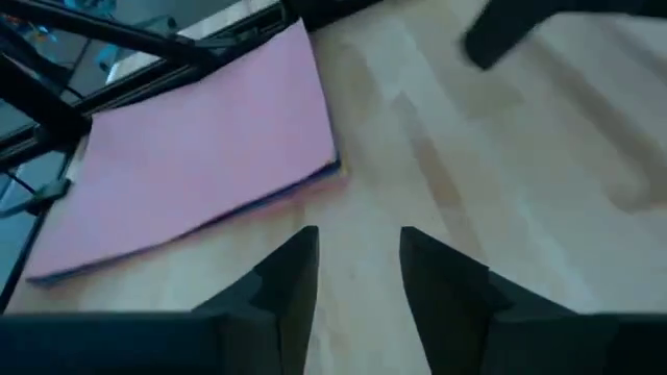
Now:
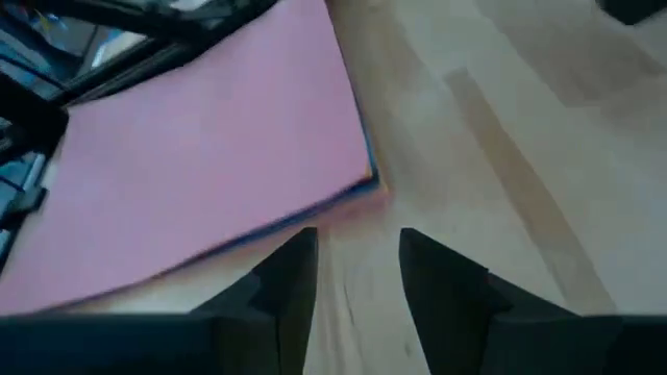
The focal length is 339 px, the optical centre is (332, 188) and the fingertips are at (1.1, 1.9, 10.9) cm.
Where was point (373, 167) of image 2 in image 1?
[337, 154]
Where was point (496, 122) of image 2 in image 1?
[422, 130]
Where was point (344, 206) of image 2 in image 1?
[315, 184]
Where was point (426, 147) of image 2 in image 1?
[375, 145]
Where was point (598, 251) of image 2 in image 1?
[474, 210]
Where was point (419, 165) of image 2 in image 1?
[369, 157]
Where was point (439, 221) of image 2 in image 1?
[381, 196]
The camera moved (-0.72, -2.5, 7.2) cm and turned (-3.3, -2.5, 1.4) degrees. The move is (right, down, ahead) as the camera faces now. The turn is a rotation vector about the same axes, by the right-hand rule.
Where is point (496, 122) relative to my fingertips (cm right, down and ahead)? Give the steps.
Match in image 1: (422, 130)
Lens distortion: small
With the camera's turn undone = (422, 130) rotated by (3.3, 2.5, -1.4) degrees = (437, 106)
Parallax in x = 437 - 496 = -59 px
Pixels from centre = 437 - 332 = 105 px
Depth = (focal length × move right - pixels from centre × move ahead) / parallax = (339 × (-0.72) - 105 × 7.2) / (-59) = (-244.08 - 756) / (-59) = -1000.08 / (-59) = 17.0 cm
Right of the camera = (x - centre x) × depth / focal length = (496 - 332) × 17.0 / 339 = 8.2 cm
Down from the camera = (y - centre y) × depth / focal length = (122 - 188) × 17.0 / 339 = -3.3 cm
Offset = (right, down, depth) - fingertips = (8.2, -3.3, 17.0) - (1.1, 1.9, 10.9) = (7.1, -5.2, 6.1) cm
Between the fingers? no
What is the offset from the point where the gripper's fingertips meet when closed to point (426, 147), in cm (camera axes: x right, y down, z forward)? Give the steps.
Match in image 1: (375, 145)
Lens distortion: small
With the camera's turn undone = (375, 145) rotated by (3.3, 2.5, -1.4) degrees = (389, 123)
Parallax in x = 389 - 426 = -37 px
Pixels from centre = 389 - 332 = 57 px
Depth = (focal length × move right - pixels from centre × move ahead) / parallax = (339 × (-0.72) - 57 × 7.2) / (-37) = (-244.08 - 410.4) / (-37) = -654.48 / (-37) = 17.7 cm
Right of the camera = (x - centre x) × depth / focal length = (426 - 332) × 17.7 / 339 = 4.9 cm
Down from the camera = (y - centre y) × depth / focal length = (147 - 188) × 17.7 / 339 = -2.1 cm
Offset = (right, down, depth) - fingertips = (4.9, -2.1, 17.7) - (1.1, 1.9, 10.9) = (3.8, -4.0, 6.8) cm
Between the fingers? no
